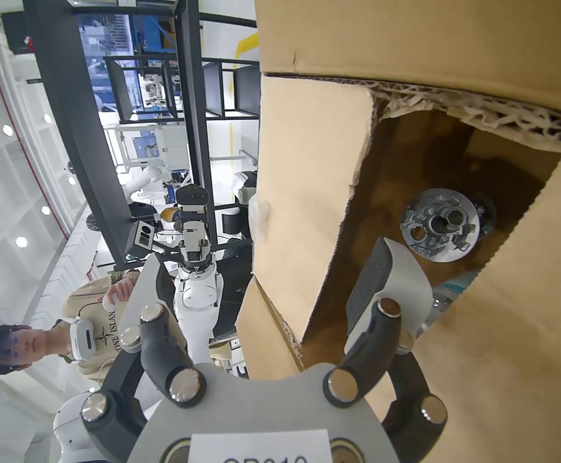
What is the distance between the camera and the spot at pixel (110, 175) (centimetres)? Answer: 72.7
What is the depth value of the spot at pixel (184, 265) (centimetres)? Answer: 43.2
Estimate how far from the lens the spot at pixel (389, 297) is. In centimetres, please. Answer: 7.6
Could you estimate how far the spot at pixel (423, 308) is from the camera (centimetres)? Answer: 7.3
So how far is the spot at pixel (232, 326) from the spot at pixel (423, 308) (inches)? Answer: 39.7
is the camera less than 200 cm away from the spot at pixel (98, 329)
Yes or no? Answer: Yes
